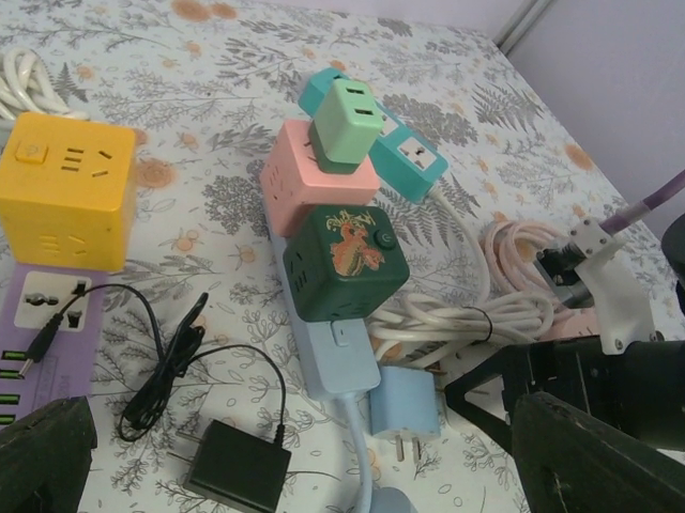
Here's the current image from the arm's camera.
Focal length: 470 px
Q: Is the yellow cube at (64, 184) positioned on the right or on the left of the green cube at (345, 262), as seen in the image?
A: left
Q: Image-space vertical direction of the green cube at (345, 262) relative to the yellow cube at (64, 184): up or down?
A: down
